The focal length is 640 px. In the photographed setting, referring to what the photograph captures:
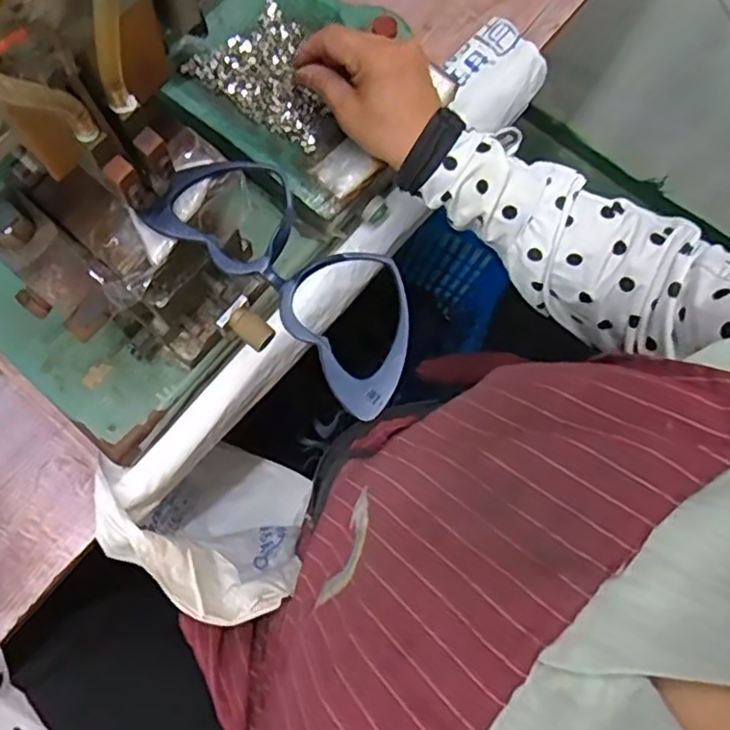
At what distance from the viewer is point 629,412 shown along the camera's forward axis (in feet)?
0.950

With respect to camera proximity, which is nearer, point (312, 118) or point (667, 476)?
point (667, 476)

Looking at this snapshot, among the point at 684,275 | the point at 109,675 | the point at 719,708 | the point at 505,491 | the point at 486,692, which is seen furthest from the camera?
the point at 109,675

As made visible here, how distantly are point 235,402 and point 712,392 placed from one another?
0.302 metres

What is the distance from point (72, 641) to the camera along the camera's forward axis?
522mm

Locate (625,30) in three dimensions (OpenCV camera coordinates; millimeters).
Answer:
(421, -548, 1022)

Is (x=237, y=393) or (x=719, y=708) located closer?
(x=719, y=708)

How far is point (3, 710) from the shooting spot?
13.04 inches

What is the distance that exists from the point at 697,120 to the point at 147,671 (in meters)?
1.200

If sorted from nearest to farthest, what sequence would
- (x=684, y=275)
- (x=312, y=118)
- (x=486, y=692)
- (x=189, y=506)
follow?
(x=486, y=692)
(x=684, y=275)
(x=312, y=118)
(x=189, y=506)

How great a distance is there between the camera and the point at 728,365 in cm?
30.0

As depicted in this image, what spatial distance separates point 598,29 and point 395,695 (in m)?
1.113

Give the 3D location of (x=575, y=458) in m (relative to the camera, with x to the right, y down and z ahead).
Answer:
(0.084, 0.036, 0.279)

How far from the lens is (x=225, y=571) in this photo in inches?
19.08

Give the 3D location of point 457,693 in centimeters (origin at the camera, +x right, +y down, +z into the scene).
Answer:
(2.9, 10.9, 23.9)

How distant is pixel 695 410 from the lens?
274mm

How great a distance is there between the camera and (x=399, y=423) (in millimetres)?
510

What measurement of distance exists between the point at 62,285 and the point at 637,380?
265 mm

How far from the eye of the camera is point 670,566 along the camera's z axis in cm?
23.9

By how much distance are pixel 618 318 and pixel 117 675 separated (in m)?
0.466

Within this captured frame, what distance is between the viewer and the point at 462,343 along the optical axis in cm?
100.8

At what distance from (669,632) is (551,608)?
3.7cm

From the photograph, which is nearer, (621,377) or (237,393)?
(621,377)
